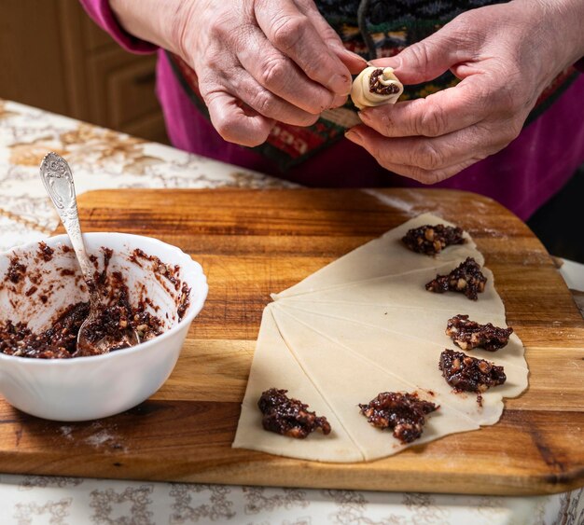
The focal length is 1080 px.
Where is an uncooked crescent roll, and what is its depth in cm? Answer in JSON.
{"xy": [376, 87], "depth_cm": 88.5}
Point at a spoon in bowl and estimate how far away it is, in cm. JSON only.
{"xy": [70, 221], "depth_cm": 85.0}
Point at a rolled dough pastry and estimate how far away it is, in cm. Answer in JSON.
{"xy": [373, 348], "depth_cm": 85.8}
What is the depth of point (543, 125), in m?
1.13
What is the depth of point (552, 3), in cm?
93.4
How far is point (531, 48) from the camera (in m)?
0.91
